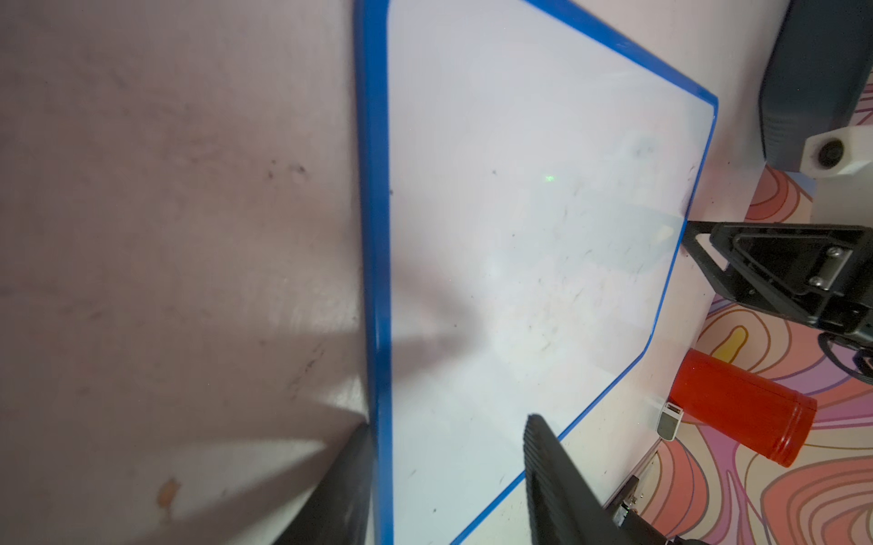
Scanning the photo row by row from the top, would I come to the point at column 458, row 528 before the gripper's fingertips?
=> No.
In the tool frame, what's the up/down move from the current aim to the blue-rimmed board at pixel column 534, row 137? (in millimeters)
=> up: 78
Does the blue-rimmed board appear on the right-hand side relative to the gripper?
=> Yes.
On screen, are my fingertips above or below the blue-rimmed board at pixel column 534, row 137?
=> Below.
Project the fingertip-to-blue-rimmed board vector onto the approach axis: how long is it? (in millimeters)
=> 48
